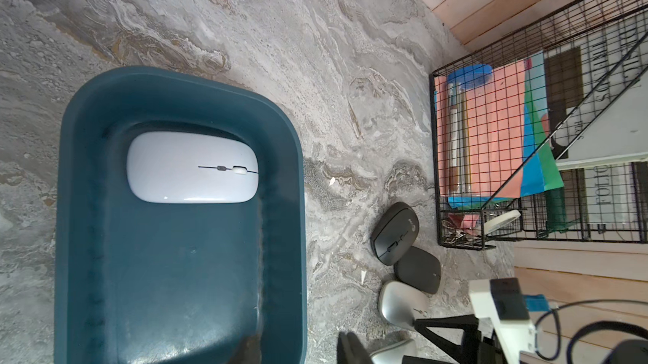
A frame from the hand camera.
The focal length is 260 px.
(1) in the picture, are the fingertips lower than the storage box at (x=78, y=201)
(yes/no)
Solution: yes
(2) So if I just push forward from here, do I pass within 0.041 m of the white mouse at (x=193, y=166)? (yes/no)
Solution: no
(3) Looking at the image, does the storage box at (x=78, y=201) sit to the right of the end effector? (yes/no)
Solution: no
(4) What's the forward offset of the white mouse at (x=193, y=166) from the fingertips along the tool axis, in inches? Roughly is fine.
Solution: 6 in
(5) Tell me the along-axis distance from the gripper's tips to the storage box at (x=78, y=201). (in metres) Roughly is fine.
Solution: 0.08 m
